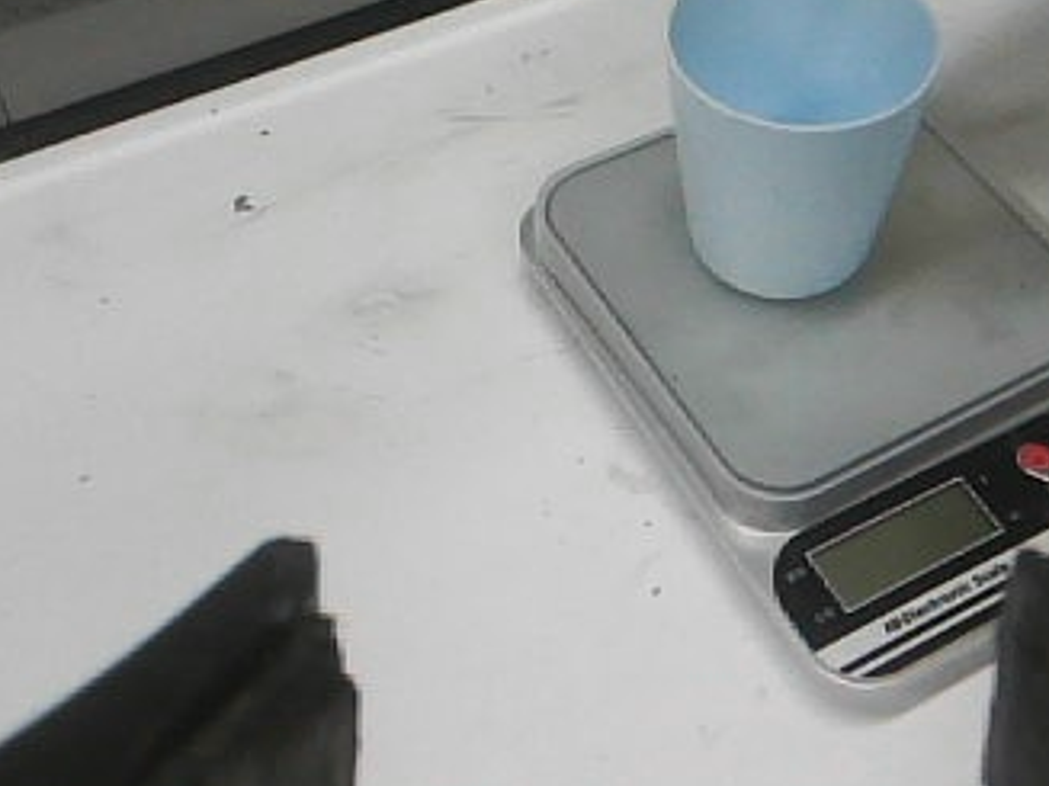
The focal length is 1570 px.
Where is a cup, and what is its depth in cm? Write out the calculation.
Location: (803, 52)
Edge pixels: (675, 125), (919, 125)
Size in the image = 919 - 675 = 244 px
Real size ~ 6.5 cm
Distance from the camera = focal length * real size / size in the image = 1570 * 6.5 / 244 = 41.8 cm
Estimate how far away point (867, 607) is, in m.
0.42
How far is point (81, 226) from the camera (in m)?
0.53
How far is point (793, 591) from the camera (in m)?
0.42
